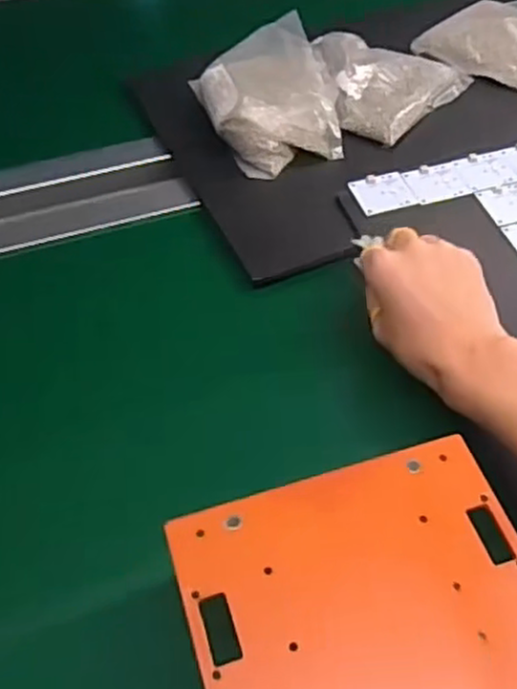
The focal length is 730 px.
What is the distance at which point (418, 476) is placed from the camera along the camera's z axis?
36.7 cm

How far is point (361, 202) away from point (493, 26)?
11.71 inches

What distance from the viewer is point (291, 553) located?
1.126 feet

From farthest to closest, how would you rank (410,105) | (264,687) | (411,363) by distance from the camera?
(410,105) → (411,363) → (264,687)

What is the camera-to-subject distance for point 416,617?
1.058 ft

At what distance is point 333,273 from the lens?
603 millimetres

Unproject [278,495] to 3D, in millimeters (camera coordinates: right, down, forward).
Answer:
(11, 75, 363)

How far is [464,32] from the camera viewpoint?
0.745m

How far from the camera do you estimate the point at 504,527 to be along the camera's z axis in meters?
0.349

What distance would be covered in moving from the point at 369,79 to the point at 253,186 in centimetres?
16.7

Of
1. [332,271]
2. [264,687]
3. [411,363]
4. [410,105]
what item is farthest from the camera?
[410,105]

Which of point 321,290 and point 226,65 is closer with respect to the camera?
point 321,290

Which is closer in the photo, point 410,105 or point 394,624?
point 394,624

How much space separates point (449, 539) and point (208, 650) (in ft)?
0.403

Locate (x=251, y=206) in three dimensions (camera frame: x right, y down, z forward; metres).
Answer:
(-0.005, -0.120, 0.635)

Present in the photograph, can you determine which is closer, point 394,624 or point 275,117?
point 394,624

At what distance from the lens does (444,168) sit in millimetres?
612

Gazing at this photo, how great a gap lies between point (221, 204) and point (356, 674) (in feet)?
1.422

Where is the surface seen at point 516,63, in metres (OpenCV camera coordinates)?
(0.258, -0.281, 0.704)

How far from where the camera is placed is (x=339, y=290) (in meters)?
0.606

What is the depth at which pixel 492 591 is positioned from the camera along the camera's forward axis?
327mm

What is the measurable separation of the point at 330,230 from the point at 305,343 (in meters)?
0.100
